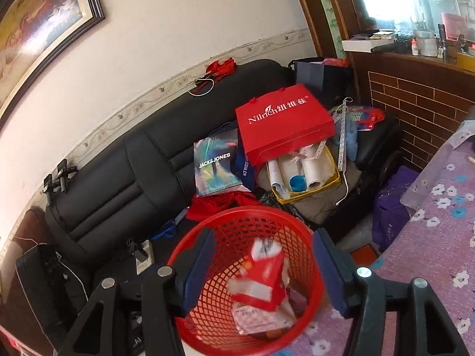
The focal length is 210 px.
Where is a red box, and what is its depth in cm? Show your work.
Position in the image: (286, 120)
Endpoints: (241, 137), (322, 106)
Apparent size = sqrt((322 - 241)^2 + (137 - 106)^2) = 87 px
Actual size: about 34.5 cm
Depth = focal length * actual size / apparent size = 210 * 34.5 / 87 = 83.3 cm
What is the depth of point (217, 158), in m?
0.85
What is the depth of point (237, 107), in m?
0.99
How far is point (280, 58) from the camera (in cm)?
123.2
